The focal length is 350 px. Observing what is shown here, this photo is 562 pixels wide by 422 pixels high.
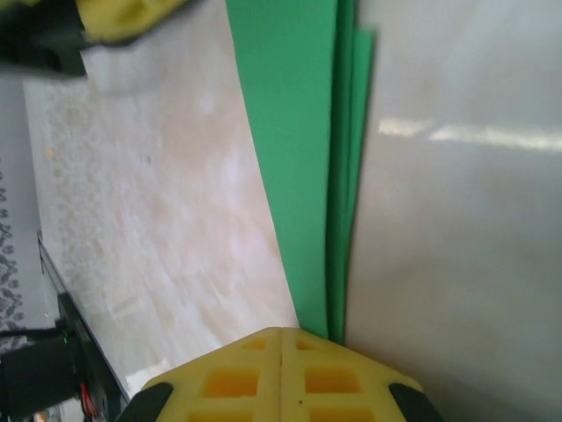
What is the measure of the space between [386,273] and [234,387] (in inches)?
1.56

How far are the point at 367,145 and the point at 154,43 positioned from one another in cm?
11.4

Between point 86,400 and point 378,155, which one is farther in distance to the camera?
point 86,400

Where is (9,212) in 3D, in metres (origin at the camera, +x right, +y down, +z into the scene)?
(-0.411, -0.004, 0.515)

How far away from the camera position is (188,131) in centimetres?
12.9

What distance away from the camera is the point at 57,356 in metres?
0.310

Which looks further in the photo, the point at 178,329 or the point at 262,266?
the point at 178,329

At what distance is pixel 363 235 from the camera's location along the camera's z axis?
7.6 cm

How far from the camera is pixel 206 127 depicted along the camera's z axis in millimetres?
119

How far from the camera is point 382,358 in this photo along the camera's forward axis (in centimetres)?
7.6

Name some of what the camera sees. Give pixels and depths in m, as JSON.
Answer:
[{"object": "desk", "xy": [158, 193], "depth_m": 0.157}, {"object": "paper", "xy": [290, 132], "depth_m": 0.082}]

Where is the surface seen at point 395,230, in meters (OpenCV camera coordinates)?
(0.023, 0.003, 0.070)

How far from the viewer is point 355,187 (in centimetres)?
7.4

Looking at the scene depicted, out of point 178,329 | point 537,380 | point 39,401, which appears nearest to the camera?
point 537,380

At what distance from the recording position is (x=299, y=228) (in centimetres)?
8.4

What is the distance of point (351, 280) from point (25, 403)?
345 mm

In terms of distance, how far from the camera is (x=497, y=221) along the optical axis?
56 mm

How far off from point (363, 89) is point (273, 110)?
0.080ft
